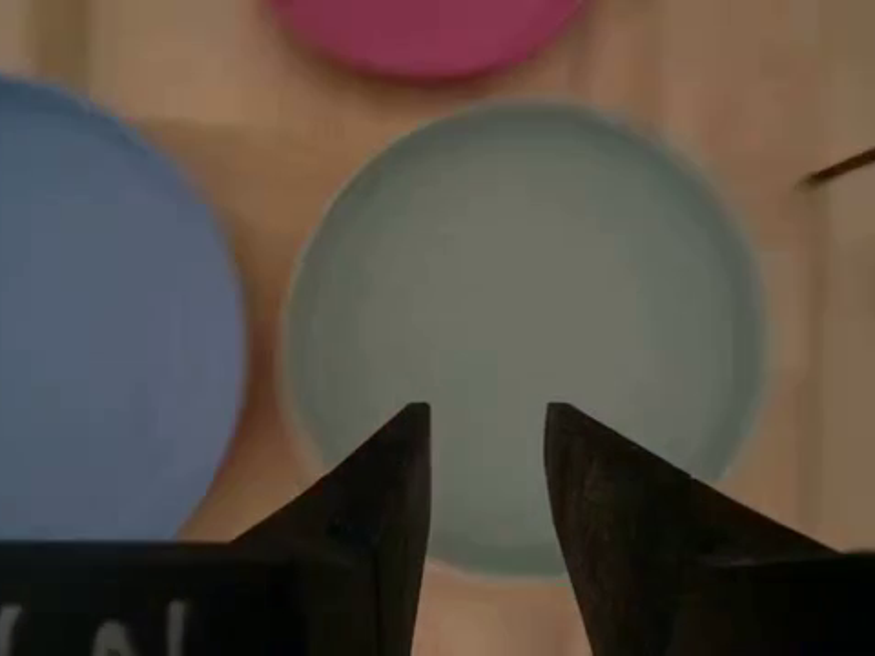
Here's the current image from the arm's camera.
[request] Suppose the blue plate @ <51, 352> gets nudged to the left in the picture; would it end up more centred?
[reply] No.
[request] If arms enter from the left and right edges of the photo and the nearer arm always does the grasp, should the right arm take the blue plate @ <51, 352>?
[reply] No.
